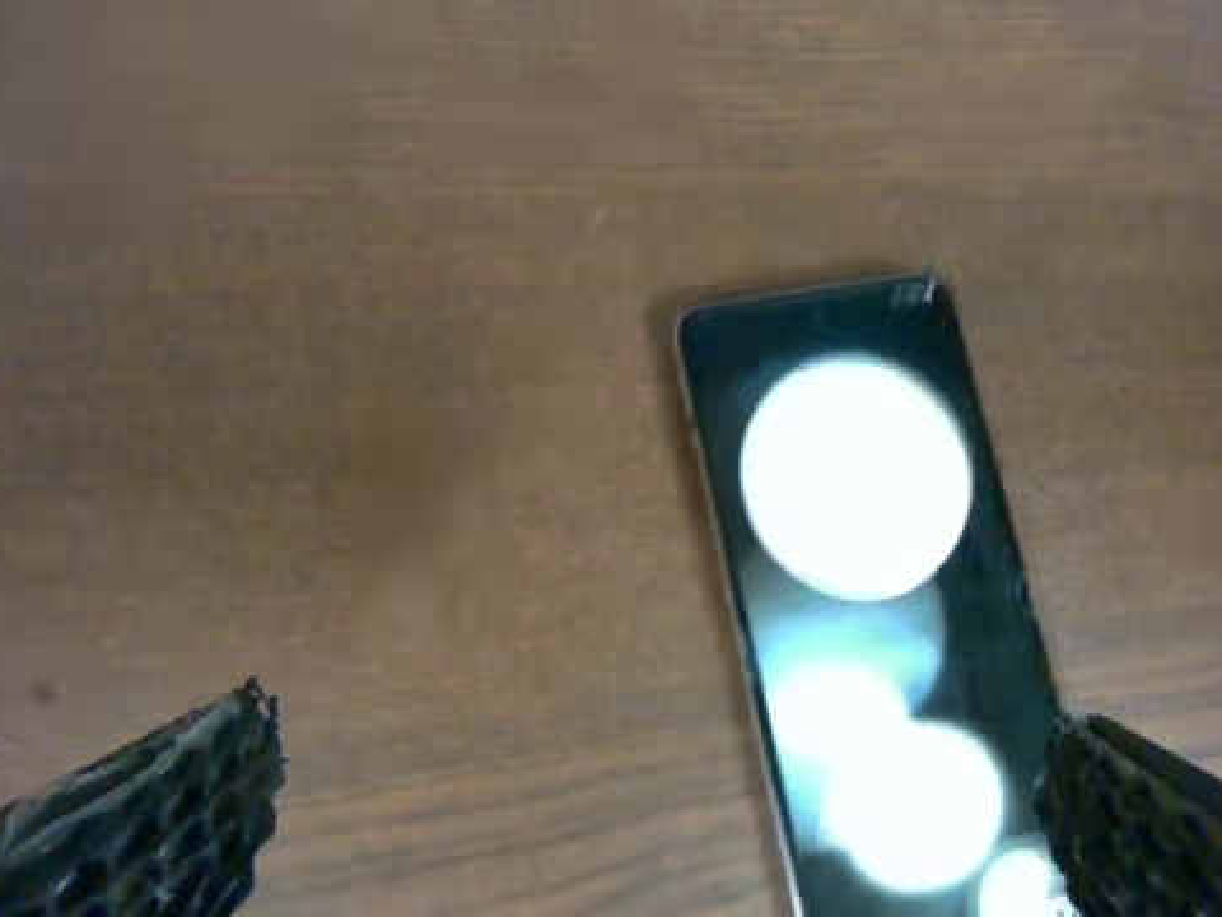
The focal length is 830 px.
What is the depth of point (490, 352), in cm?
19.5
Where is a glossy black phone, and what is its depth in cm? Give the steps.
Pixel: (869, 587)
Opposite edges: (738, 637), (1024, 576)
Apparent size = √((1024 - 738)² + (637 - 576)²) = 292 px
Physical size ≈ 7.0 cm
Distance = focal length × physical size / apparent size = 830 × 7.0 / 292 = 19.9 cm
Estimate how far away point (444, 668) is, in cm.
17.9
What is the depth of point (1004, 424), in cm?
21.0
